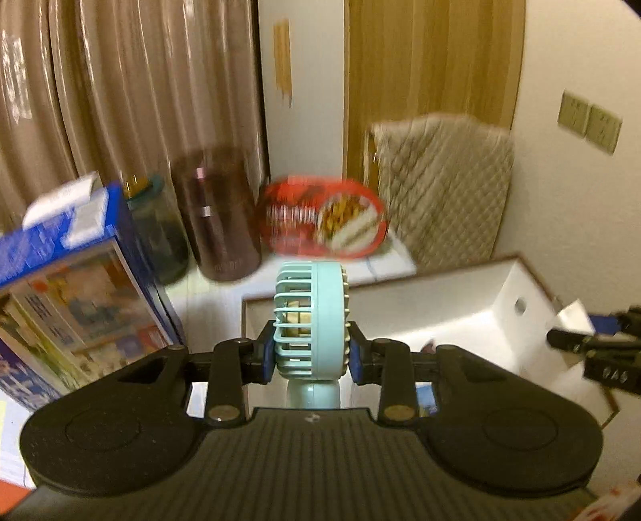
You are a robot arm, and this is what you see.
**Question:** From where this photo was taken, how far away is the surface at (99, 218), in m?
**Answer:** 0.202 m.

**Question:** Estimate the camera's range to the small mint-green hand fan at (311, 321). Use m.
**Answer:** 0.125 m.

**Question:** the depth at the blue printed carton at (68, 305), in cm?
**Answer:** 19.9 cm.

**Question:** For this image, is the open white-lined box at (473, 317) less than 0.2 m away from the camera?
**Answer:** No.

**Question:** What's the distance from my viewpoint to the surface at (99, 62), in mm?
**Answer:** 778 mm.

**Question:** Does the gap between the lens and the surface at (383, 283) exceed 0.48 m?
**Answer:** No.

